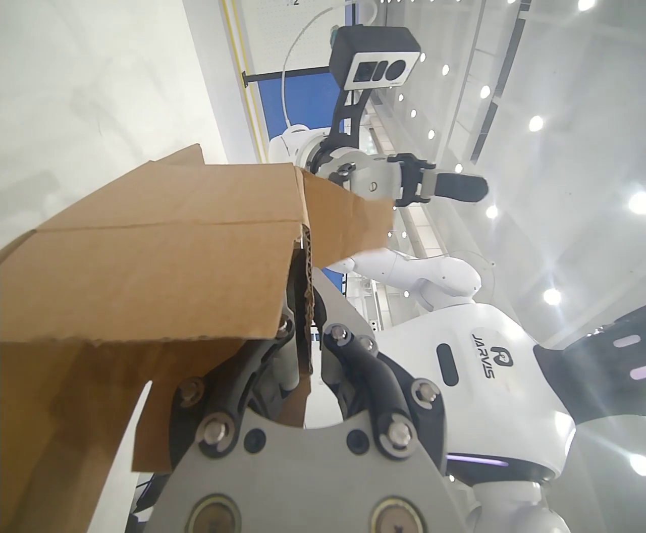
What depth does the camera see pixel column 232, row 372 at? 74 mm.
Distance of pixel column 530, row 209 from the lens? 3642 mm.
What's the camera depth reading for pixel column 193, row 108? 453 mm.
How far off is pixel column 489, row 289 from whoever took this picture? 4244 mm.
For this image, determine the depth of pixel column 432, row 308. 581 mm.
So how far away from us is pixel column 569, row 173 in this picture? 3023 mm.
